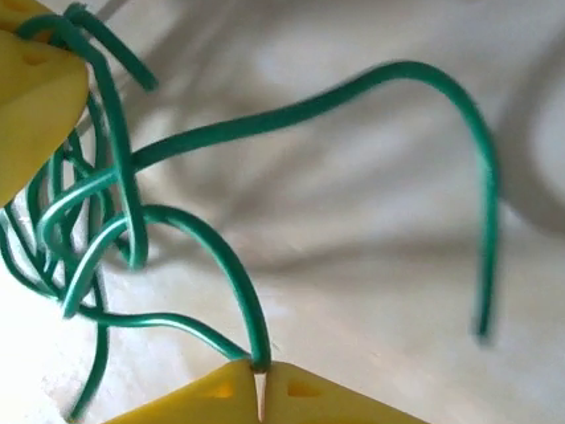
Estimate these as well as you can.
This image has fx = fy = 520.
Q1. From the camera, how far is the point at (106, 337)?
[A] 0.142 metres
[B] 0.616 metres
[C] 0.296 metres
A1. [A]

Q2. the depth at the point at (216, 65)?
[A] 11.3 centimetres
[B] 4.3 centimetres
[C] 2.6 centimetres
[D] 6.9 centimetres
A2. [A]

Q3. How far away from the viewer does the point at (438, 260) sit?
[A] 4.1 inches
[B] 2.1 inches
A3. [A]

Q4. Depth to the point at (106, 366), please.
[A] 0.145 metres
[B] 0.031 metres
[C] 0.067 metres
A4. [A]

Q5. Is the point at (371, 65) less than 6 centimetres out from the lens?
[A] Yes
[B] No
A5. [B]

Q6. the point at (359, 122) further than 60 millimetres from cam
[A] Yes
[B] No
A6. [A]

